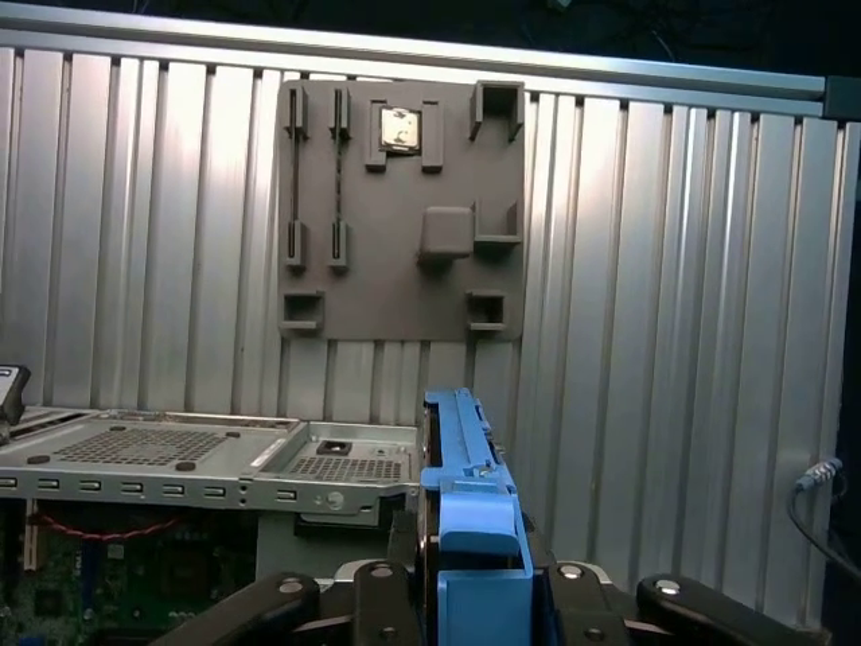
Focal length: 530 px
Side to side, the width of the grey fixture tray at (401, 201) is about 19.6 cm.
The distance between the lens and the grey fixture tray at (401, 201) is 44.5 cm.
